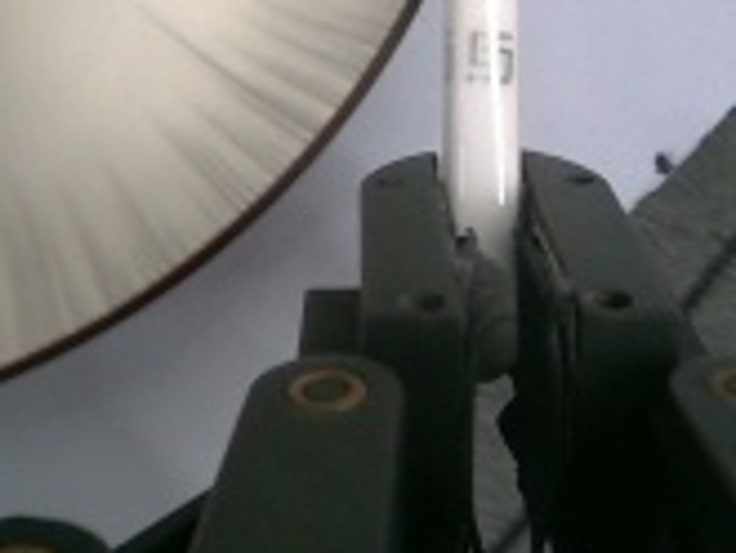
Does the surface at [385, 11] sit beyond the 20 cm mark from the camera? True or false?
False
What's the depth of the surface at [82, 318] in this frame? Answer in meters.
Around 0.112 m.
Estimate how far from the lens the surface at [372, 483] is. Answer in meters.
Its depth is about 0.063 m.
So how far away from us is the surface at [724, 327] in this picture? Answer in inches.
Around 35.1 in.
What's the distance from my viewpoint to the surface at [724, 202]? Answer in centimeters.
That's 87.1 cm.
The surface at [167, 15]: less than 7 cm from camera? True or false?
False
